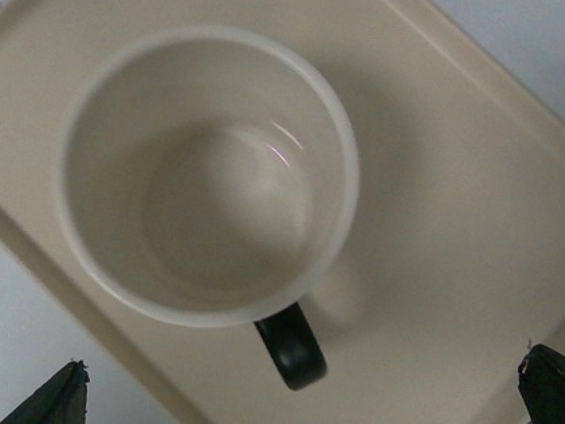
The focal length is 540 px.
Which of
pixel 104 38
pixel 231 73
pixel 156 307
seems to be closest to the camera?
pixel 156 307

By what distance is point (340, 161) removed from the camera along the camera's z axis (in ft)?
0.549

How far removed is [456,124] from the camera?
257 mm

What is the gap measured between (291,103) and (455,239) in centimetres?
11.3

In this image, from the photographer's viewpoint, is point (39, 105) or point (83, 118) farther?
point (39, 105)

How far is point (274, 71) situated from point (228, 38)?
0.060ft

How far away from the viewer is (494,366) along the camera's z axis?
243 millimetres

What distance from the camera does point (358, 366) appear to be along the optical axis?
0.239 m

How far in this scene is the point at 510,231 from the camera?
0.827ft

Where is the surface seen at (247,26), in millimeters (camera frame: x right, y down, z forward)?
(-17, -89, 261)

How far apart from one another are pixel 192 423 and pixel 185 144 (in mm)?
127

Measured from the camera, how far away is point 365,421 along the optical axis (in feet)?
0.774

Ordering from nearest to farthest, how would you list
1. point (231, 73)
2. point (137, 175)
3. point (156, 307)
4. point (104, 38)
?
point (156, 307)
point (231, 73)
point (137, 175)
point (104, 38)

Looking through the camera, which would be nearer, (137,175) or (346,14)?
(137,175)

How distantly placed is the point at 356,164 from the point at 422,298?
105 mm

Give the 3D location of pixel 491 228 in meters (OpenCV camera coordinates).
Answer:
(0.095, 0.008, 0.252)

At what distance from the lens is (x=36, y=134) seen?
0.246 metres

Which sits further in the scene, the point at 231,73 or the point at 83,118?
the point at 231,73

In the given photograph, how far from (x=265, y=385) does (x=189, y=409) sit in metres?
0.036

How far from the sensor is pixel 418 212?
0.251m

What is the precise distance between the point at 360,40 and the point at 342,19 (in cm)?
1.3

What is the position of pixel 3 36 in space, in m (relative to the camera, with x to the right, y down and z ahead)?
(-0.133, -0.084, 0.249)

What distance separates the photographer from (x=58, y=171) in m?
0.161
